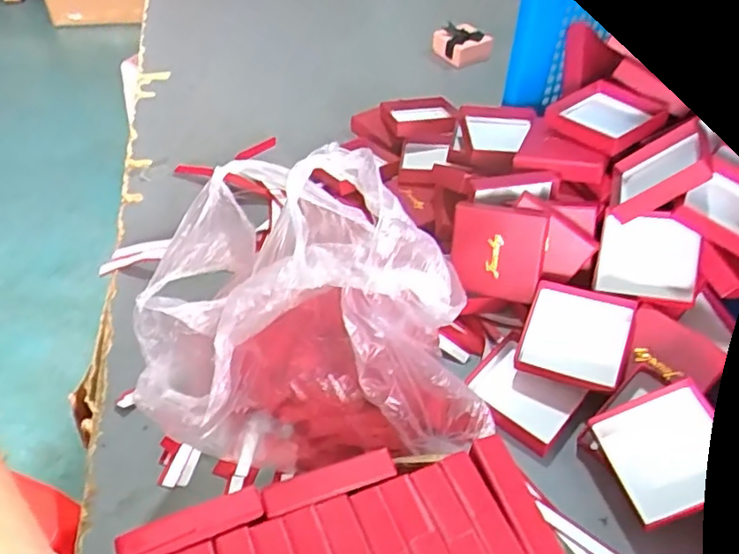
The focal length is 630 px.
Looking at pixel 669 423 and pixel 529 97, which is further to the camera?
pixel 529 97

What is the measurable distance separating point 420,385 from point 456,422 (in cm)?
5.9

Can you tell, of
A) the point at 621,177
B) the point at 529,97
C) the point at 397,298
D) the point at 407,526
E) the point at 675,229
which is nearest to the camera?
the point at 407,526

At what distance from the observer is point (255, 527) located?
15.66 inches

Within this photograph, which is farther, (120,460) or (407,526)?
(120,460)

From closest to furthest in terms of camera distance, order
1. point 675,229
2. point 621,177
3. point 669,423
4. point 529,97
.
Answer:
point 669,423, point 675,229, point 621,177, point 529,97

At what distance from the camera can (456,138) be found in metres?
0.829

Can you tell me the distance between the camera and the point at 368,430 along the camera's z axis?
0.534m

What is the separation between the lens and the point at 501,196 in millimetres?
655

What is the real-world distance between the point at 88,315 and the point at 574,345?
1.349 meters

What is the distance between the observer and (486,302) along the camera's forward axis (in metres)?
0.647

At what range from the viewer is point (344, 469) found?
1.397 ft

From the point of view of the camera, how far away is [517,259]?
622 millimetres

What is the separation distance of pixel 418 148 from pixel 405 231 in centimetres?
47.0

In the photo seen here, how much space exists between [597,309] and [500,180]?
16.6cm

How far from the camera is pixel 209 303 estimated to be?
16.46 inches

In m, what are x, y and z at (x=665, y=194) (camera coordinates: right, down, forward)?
(0.275, -0.077, 0.585)

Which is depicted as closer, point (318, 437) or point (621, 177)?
point (318, 437)

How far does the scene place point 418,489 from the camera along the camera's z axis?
1.363 feet

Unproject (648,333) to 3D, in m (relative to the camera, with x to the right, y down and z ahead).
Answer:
(0.263, 0.054, 0.592)

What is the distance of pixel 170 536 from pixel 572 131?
546 millimetres

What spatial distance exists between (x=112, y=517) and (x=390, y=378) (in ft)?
0.813

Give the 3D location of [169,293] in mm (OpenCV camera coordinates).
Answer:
(-131, 11, 410)
